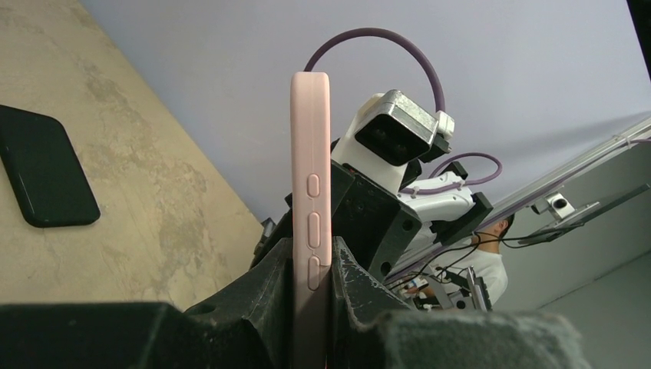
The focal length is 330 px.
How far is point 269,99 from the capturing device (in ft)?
2.415

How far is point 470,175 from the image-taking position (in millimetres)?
804

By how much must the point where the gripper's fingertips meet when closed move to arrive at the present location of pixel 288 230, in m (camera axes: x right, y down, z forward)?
(-0.021, 0.003, 0.073)

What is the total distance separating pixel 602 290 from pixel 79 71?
382.5cm

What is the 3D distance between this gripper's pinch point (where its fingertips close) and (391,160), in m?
0.117

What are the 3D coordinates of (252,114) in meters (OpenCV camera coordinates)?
(-0.176, -0.165, 0.748)

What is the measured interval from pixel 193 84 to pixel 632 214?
11.518ft

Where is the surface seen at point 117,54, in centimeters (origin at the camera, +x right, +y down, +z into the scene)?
(-42.6, -26.6, 65.3)

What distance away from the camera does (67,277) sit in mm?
332

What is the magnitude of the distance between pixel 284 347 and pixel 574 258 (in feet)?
11.774

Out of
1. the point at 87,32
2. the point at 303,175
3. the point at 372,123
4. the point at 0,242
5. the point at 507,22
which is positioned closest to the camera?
the point at 303,175

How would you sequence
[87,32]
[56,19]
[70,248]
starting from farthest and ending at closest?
[87,32] > [56,19] > [70,248]

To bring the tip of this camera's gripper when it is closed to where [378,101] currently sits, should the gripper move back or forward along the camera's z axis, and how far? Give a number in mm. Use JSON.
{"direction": "forward", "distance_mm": 84}

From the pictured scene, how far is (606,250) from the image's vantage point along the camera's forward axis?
9.393ft

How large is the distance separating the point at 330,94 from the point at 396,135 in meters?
0.542

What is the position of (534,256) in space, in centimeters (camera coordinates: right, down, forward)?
(179.2, 60.0, 286.9)

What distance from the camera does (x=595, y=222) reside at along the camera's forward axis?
276.2cm

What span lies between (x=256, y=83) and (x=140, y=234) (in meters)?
0.414

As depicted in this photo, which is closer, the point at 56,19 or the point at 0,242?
the point at 0,242

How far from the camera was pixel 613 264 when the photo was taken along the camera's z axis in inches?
114.95

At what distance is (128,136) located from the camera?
544 millimetres

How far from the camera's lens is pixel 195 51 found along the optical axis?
2.299 ft

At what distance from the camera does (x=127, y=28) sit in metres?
0.683

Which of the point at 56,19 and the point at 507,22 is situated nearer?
the point at 56,19

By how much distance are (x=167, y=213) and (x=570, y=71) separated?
2.821 feet

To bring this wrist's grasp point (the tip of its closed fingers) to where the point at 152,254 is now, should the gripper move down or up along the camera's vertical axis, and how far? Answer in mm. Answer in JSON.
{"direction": "down", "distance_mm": 66}
